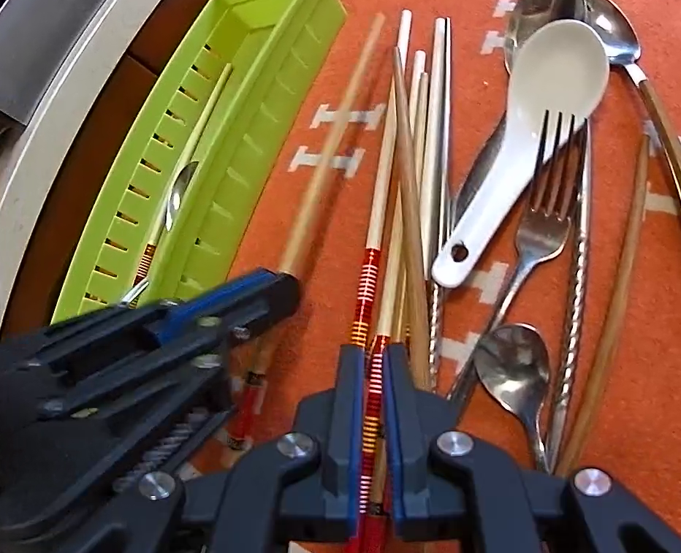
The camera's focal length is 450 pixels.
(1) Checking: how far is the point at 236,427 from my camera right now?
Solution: About 20.9 centimeters.
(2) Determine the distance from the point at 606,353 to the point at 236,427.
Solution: About 16.8 centimeters.
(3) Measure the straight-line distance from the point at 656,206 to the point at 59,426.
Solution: About 20.4 centimeters.
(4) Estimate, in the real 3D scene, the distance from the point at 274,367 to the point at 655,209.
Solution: About 17.8 centimeters.
